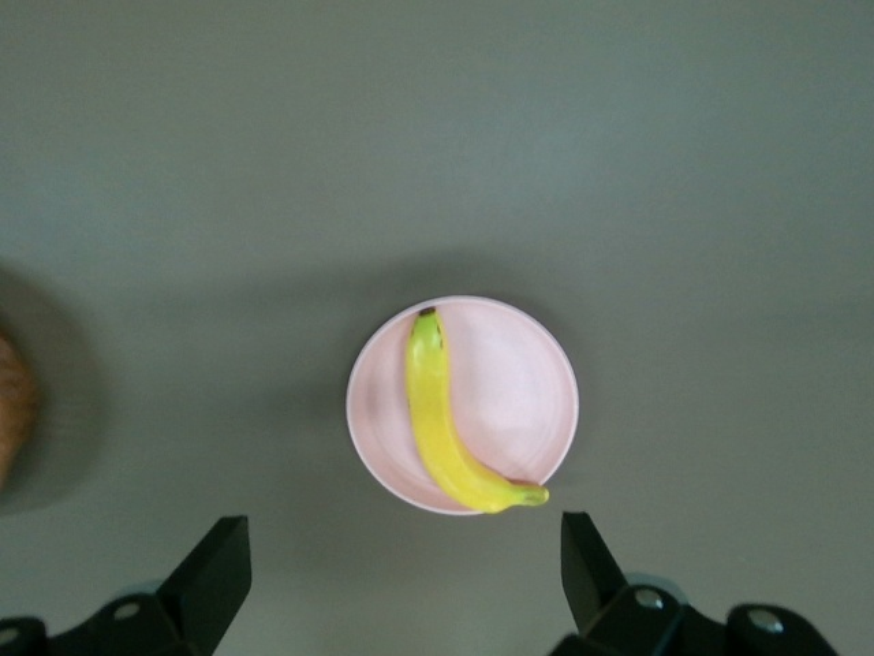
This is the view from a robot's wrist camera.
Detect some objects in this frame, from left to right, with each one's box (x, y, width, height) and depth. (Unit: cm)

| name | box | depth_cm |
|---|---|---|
| brown round object | [0, 332, 38, 157] | 46.0 |
| pink plate | [347, 297, 232, 218] | 46.2 |
| yellow banana | [406, 308, 143, 204] | 45.2 |

